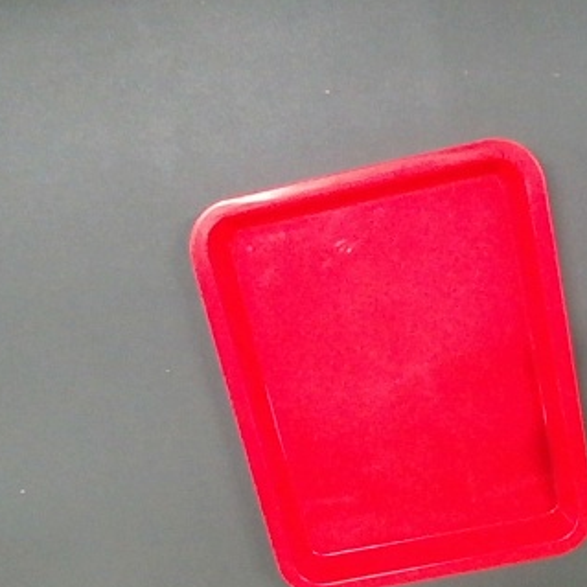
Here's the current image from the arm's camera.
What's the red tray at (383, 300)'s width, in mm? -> I'd say 265 mm.
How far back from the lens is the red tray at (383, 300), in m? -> Close to 0.558 m.
